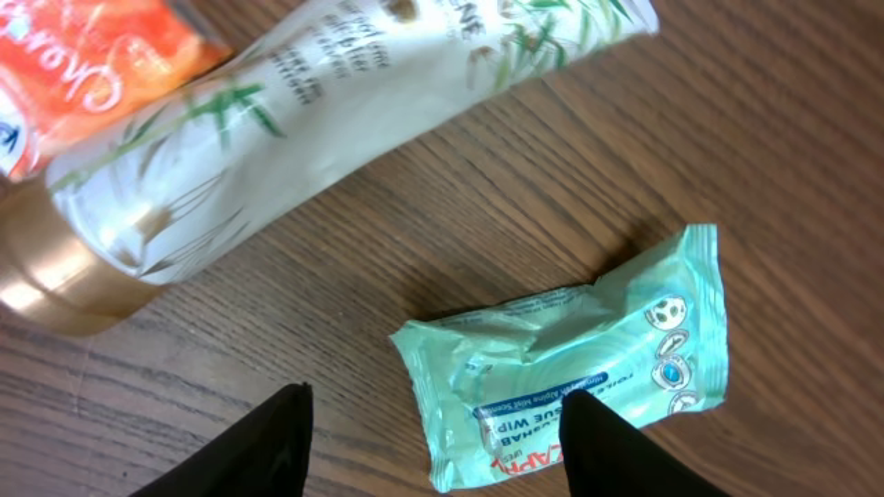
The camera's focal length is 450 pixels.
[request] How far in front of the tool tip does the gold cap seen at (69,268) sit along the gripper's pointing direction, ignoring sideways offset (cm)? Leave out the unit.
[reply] 3.1
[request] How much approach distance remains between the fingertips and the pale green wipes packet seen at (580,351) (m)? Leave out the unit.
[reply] 0.061
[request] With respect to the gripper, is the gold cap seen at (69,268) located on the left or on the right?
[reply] left
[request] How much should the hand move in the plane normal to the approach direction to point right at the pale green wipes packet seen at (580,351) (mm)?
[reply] right by 52 and down by 31
